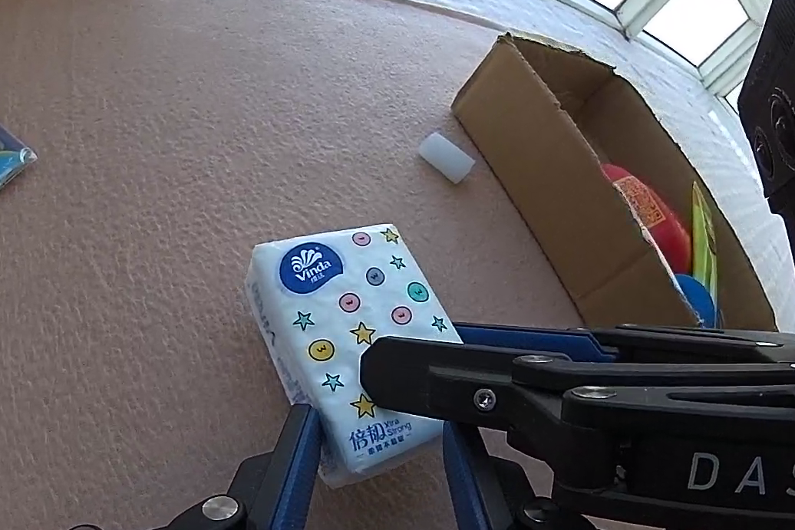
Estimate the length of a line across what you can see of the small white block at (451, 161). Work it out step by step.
Physical span: about 3.1 cm
Endpoints: (424, 139), (467, 174)
Span in pixels = sqrt((467 - 424)^2 + (174 - 139)^2) = 55 px
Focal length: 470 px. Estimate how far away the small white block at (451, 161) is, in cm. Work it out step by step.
Depth = focal length * physical span / span in pixels = 470 * 3.1 / 55 = 26.5 cm
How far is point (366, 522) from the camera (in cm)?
15.0
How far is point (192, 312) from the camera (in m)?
0.159
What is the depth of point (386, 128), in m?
0.255
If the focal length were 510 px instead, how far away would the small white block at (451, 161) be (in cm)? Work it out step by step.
Depth = focal length * physical span / span in pixels = 510 * 3.1 / 55 = 28.7 cm
